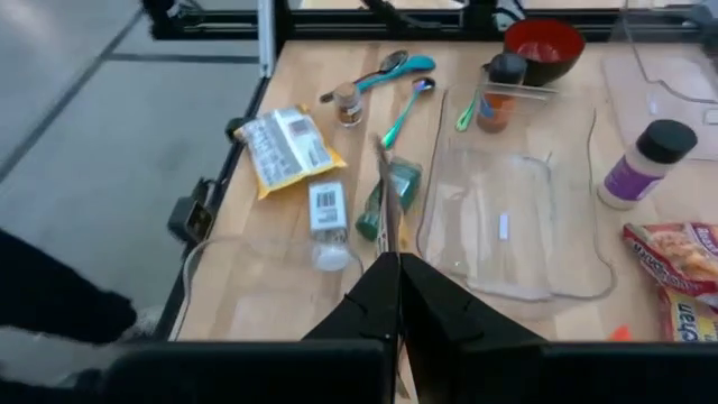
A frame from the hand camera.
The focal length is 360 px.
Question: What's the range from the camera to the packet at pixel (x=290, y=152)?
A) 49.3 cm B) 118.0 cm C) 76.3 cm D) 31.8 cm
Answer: A

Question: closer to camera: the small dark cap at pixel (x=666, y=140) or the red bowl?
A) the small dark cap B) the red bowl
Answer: A

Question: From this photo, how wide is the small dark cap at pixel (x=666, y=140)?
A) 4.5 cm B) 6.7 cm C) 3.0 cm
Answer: A

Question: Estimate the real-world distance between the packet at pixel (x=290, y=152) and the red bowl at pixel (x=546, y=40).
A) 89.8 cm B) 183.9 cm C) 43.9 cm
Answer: C

